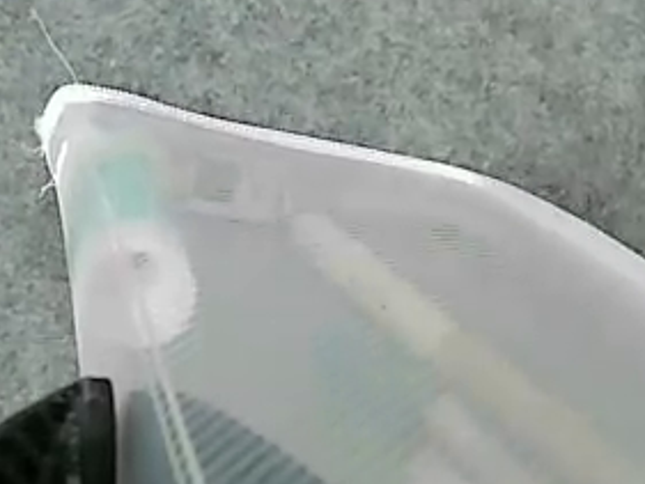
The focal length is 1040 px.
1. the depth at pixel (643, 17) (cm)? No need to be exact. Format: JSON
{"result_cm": 31}
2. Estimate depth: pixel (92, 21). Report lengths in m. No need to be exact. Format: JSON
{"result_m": 0.27}
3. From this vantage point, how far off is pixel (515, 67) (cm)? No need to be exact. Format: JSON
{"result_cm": 30}
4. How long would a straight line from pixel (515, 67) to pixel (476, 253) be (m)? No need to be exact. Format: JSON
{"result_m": 0.06}
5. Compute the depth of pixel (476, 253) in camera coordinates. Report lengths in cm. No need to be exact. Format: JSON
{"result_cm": 27}
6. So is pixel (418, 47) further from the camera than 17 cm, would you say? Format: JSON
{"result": true}
